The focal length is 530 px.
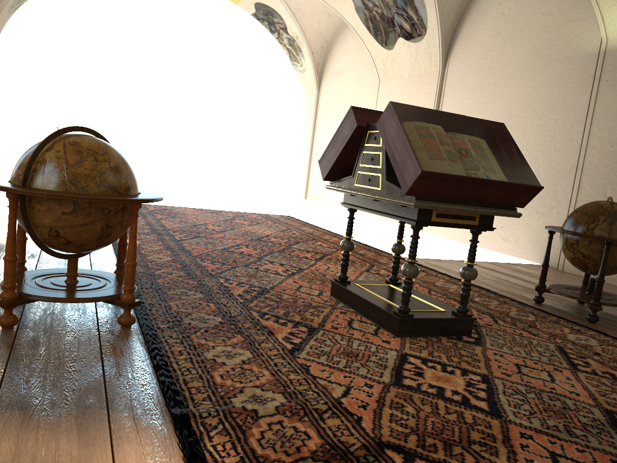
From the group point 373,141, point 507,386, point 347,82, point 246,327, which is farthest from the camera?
point 347,82

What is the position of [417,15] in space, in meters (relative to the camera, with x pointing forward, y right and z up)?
(13.72, 2.79, 5.81)

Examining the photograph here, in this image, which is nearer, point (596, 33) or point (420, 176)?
point (420, 176)

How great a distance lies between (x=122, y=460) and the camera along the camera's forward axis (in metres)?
2.33

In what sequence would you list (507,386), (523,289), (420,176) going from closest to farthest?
(507,386) → (420,176) → (523,289)

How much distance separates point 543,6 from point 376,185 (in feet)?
28.5

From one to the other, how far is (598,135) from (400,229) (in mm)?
5889

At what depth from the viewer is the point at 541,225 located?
1068 centimetres

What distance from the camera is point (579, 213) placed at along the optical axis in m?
6.36

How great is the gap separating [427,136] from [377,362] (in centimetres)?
183

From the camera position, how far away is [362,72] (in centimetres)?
1781

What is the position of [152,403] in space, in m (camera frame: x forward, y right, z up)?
(2.88, -0.84, -0.87)

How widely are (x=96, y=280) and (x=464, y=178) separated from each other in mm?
3048

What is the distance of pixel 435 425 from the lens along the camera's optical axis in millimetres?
2983

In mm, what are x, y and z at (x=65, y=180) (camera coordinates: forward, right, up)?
(3654, -1659, 421)

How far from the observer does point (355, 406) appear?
10.1 feet

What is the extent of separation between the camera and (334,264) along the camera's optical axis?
299 inches

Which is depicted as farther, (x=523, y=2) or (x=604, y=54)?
(x=523, y=2)

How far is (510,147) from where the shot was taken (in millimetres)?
4704

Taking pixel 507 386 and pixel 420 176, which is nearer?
pixel 507 386

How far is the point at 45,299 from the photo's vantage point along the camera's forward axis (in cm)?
372

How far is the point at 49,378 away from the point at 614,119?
9.67 meters

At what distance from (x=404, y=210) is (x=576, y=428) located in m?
2.09
